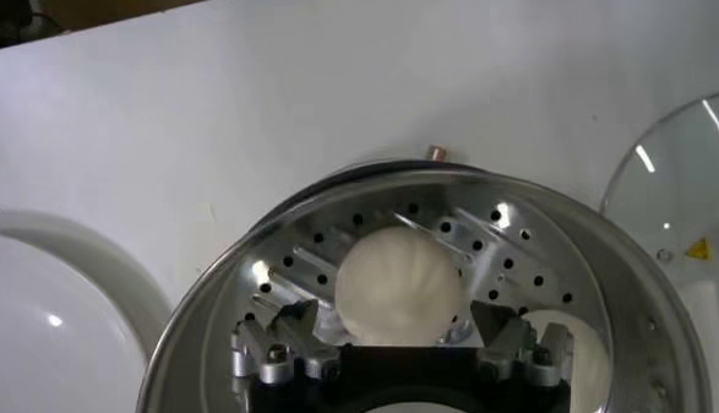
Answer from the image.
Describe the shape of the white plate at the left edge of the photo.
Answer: Round, partly out of view
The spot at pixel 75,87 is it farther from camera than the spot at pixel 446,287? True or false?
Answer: True
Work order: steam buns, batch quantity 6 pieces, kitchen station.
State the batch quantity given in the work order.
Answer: The batch quantity is 6 pieces.
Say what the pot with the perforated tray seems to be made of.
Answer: Shiny metal, likely stainless steel
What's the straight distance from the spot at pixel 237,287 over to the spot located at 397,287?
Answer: 0.106 m
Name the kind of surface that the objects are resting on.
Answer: A plain white tabletop
